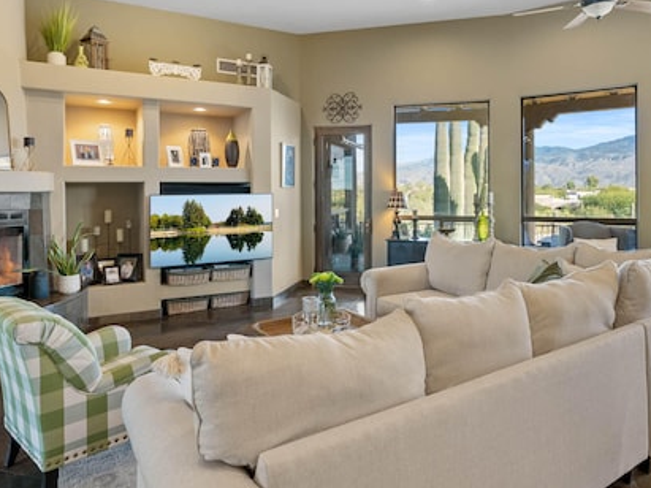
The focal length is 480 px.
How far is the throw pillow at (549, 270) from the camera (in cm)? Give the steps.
Edges: (529, 280), (564, 272)
Real size ≈ 23.8 cm
Apparent size = √((564 − 529)² + (280 − 272)²) = 36 px
Distance = focal length × real size ÷ apparent size = 480 × 23.8 ÷ 36 = 317.3 cm
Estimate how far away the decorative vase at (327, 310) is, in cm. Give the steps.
Edges: (327, 290), (327, 330)
Real size ≈ 25.0 cm
Apparent size = 330 − 290 = 40 px
Distance = focal length × real size ÷ apparent size = 480 × 25.0 ÷ 40 = 300.0 cm
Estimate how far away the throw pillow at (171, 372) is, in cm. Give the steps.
Edges: (188, 348), (189, 405)
Real size ≈ 19.0 cm
Apparent size = √((189 − 188)² + (405 − 348)²) = 57 px
Distance = focal length × real size ÷ apparent size = 480 × 19.0 ÷ 57 = 160.0 cm
